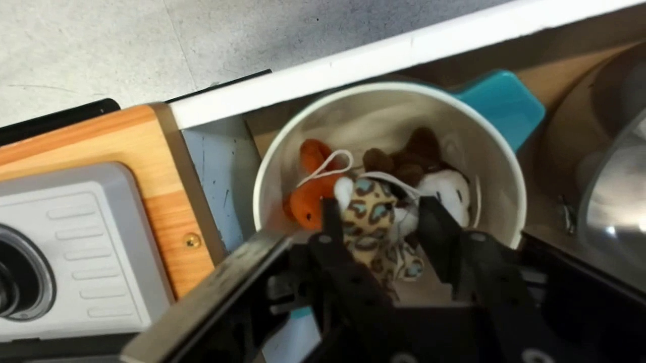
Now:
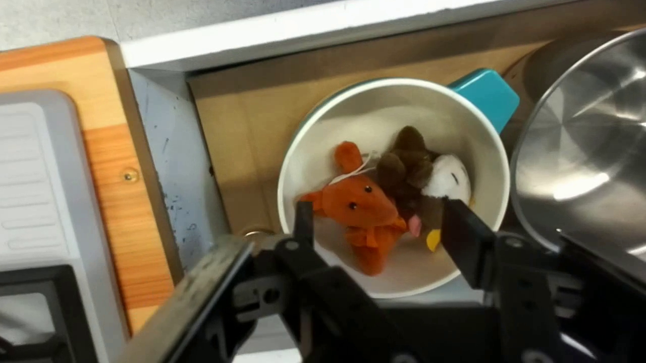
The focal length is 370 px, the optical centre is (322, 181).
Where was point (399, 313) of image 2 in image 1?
on the gripper
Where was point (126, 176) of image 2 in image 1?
[188, 242]
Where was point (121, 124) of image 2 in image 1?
[178, 190]
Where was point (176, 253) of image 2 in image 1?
hidden
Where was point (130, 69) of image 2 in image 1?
[183, 130]
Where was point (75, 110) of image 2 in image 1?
[134, 179]
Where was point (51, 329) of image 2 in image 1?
out of view
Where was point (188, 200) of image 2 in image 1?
hidden
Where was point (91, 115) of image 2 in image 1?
[149, 183]
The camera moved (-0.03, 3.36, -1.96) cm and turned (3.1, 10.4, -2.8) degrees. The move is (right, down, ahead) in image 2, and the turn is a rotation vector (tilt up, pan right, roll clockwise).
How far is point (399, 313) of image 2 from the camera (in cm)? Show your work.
Same point in image 1: it moves with the camera, so can't triangulate
Depth ≈ 9.1 cm
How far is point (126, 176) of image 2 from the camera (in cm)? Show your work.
Same point in image 1: (188, 242)
Lens distortion: small
Without the rotation = (188, 242) rotated by (-3.1, -10.4, 2.8) degrees = (100, 260)
Shift in y = 260 - 176 = 84 px
Pixels from centre = 260 - 181 = 79 px
Depth = (focal length · move down - pixels from centre · move ahead) / shift = (370 · 3.36 - 79 · (-1.96)) / 84 = (1243.2 - (-154.84)) / 84 = 1398.04 / 84 = 16.6 cm
